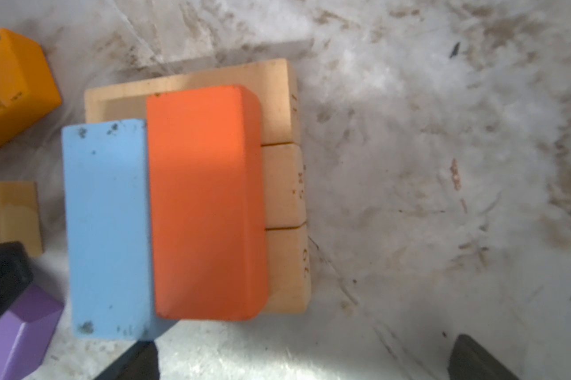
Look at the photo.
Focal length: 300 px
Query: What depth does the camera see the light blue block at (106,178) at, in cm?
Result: Close to 8.7 centimeters.
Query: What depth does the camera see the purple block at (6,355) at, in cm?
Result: Close to 11.3 centimeters.
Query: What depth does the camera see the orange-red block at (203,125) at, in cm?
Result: Close to 8.1 centimeters.
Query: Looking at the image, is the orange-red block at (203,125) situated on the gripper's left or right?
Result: Left!
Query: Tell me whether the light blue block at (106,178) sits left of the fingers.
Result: Yes.
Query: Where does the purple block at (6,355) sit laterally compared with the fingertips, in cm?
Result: Estimate: 11.2 centimeters left.
